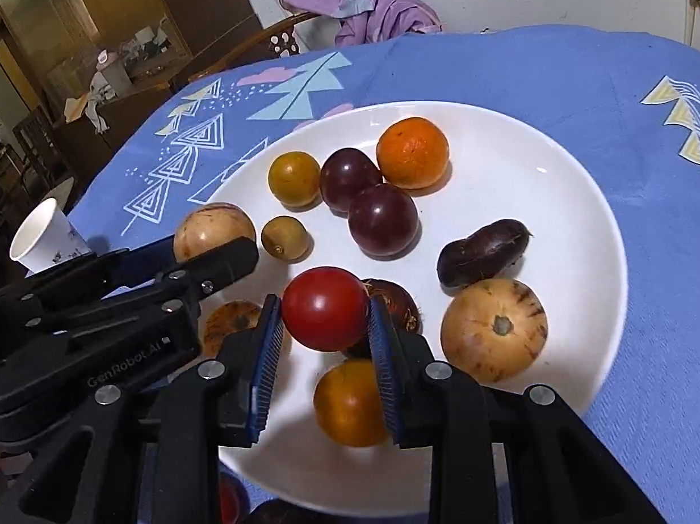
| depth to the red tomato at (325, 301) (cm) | 11.0 |
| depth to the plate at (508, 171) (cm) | 20.1 |
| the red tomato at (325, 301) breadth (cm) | 2.9 |
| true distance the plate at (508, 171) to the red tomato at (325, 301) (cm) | 15.8 |
